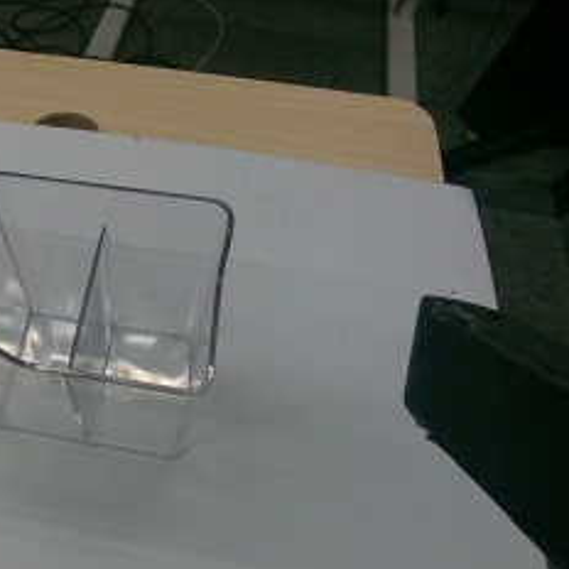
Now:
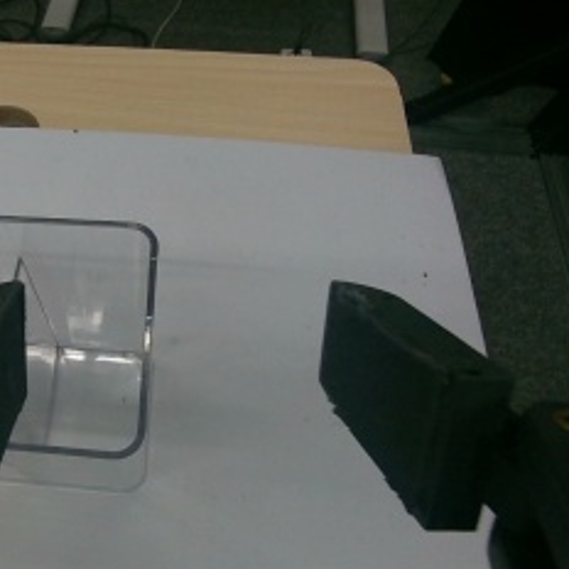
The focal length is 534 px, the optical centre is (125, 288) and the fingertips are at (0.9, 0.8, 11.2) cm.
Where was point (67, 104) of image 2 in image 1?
[125, 115]
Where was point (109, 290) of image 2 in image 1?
[176, 270]
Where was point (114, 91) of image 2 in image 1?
[170, 108]
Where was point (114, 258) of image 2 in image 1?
[189, 236]
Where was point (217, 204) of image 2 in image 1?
[265, 214]
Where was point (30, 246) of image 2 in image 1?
[114, 219]
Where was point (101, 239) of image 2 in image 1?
[184, 215]
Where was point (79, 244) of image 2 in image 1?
[162, 218]
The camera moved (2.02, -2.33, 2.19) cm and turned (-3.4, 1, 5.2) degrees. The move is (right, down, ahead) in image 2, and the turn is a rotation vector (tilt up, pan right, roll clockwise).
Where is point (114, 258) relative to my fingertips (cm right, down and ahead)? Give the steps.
Match in image 1: (189, 236)
Lens distortion: small
Without the rotation = (189, 236) rotated by (3.4, -1, -5.2) degrees = (174, 199)
Parallax in x = 174 − 114 = 60 px
Pixels from centre = 174 − 125 = 49 px
Depth = (focal length × move right − pixels from centre × move ahead) / parallax = (534 × 2.02 − 49 × 2.19) / 60 = (1078.68 − 107.31) / 60 = 971.37 / 60 = 16.2 cm
Right of the camera = (x − centre x) × depth / focal length = (114 − 125) × 16.2 / 534 = -0.3 cm
Down from the camera = (y − centre y) × depth / focal length = (258 − 288) × 16.2 / 534 = -0.9 cm
Offset = (right, down, depth) − fingertips = (-0.3, -0.9, 16.2) − (0.9, 0.8, 11.2) = (-1.2, -1.7, 5.0) cm
Between the fingers? no
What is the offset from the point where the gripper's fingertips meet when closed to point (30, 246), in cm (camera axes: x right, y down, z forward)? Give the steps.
Match in image 1: (114, 219)
Lens distortion: small
Without the rotation = (114, 219) rotated by (3.4, -1, -5.2) degrees = (97, 188)
Parallax in x = 97 − 30 = 67 px
Pixels from centre = 97 − 125 = -28 px
Depth = (focal length × move right − pixels from centre × move ahead) / parallax = (534 × 2.02 − (-28) × 2.19) / 67 = (1078.68 − (-61.32)) / 67 = 1140 / 67 = 17.0 cm
Right of the camera = (x − centre x) × depth / focal length = (30 − 125) × 17.0 / 534 = -3.0 cm
Down from the camera = (y − centre y) × depth / focal length = (246 − 288) × 17.0 / 534 = -1.3 cm
Offset = (right, down, depth) − fingertips = (-3.0, -1.3, 17.0) − (0.9, 0.8, 11.2) = (-3.9, -2.1, 5.8) cm
Between the fingers? no
